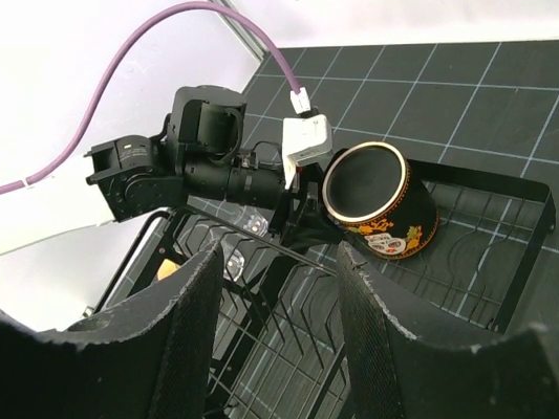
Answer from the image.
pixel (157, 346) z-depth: 7 cm.
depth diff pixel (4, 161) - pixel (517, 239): 27 cm.
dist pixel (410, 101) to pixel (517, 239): 29 cm.
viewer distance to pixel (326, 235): 49 cm.
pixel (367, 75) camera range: 74 cm.
